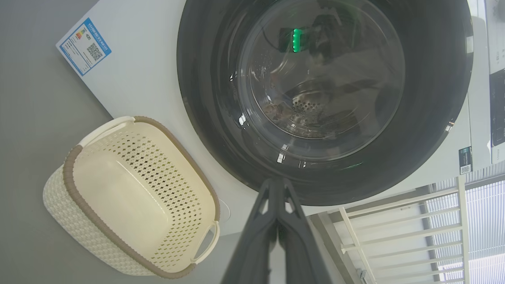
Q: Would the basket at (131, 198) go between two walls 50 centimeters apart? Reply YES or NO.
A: YES
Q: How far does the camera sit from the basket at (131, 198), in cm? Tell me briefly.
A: In this image, the depth of the basket at (131, 198) is roughly 47.3 centimeters.
